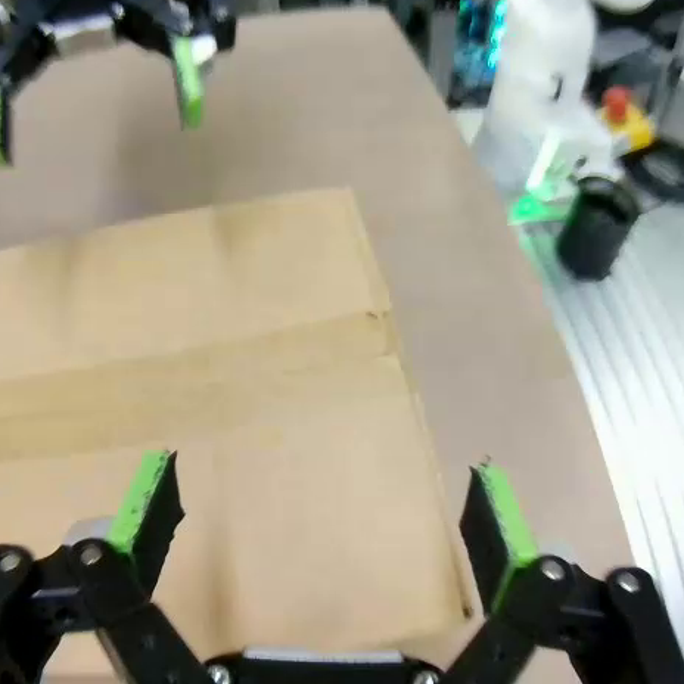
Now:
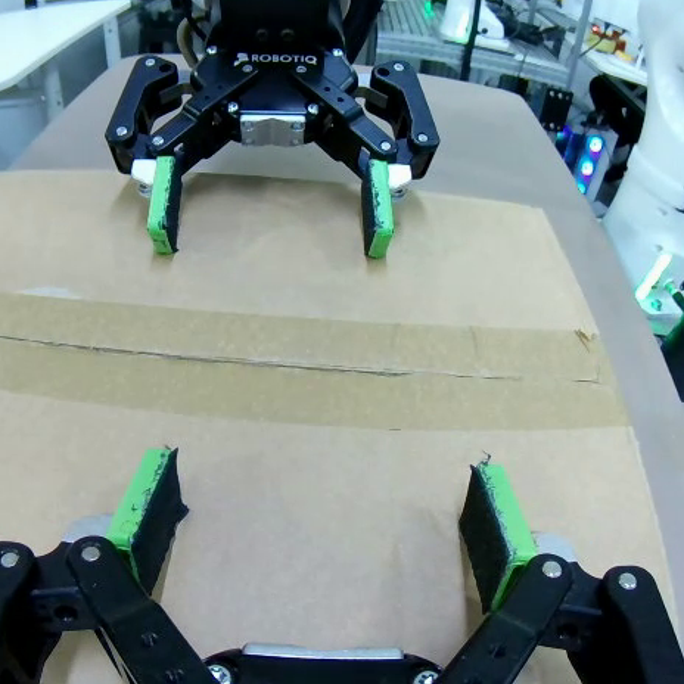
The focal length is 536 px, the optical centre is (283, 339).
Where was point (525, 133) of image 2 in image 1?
[383, 49]
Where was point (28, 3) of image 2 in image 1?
out of view
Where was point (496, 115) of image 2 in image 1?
[355, 41]
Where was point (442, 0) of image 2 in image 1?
out of view
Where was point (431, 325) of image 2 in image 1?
[235, 341]
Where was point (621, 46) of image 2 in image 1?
out of view
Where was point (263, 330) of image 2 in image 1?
[111, 380]
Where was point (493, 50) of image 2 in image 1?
out of view
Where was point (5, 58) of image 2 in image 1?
out of view
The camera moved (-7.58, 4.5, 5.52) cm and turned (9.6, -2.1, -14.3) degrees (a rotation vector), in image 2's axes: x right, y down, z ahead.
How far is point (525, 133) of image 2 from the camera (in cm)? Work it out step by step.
Match in image 1: (383, 49)
Lens distortion: too large to triangulate
Estimated depth: about 57.4 cm
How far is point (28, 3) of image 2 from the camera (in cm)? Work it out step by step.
Match in image 1: out of view, so can't triangulate
Estimated depth: about 125.9 cm
